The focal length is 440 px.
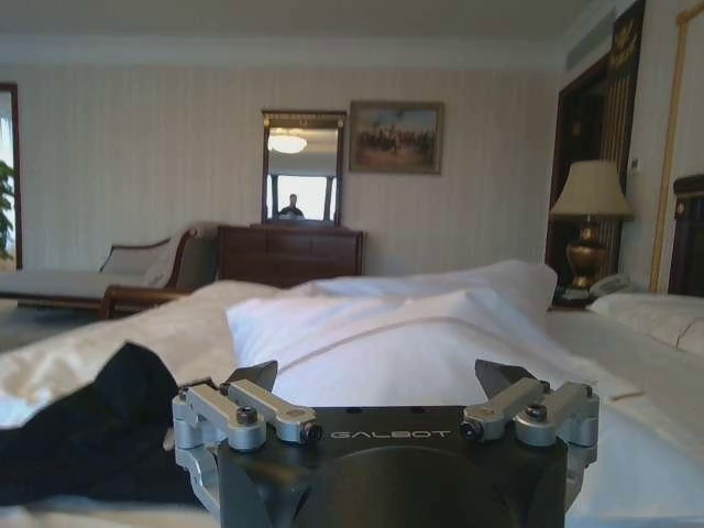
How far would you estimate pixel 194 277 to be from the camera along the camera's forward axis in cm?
344.9

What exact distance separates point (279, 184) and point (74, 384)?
319.3 cm

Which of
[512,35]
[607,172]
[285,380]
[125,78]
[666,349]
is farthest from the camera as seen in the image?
[125,78]

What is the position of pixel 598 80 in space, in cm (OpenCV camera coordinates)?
(167.7, -128.3, 292.8)

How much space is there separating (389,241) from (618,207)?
6.110 ft

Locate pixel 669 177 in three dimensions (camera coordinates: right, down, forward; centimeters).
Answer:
(152.4, -44.0, 206.8)

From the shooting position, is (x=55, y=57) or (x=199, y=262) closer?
(x=199, y=262)

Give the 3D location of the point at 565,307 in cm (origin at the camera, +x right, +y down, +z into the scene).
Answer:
(99.6, 18.0, 201.6)

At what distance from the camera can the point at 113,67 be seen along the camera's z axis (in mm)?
3825

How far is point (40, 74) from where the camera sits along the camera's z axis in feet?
12.74

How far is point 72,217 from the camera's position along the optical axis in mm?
3987

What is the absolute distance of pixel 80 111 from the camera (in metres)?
3.89

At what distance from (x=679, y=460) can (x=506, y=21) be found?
3.64m

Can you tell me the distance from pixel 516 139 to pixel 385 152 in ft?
3.61

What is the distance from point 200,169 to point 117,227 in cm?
95.8

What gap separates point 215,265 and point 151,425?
331.3cm

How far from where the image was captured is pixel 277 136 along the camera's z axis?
3.74m

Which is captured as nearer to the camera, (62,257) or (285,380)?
(285,380)

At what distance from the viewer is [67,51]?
3.84 meters

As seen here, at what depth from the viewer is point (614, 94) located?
8.514 feet

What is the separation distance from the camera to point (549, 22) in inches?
125.10

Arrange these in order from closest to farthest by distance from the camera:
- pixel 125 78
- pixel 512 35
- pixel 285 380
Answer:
pixel 285 380, pixel 512 35, pixel 125 78

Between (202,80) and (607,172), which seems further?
(202,80)
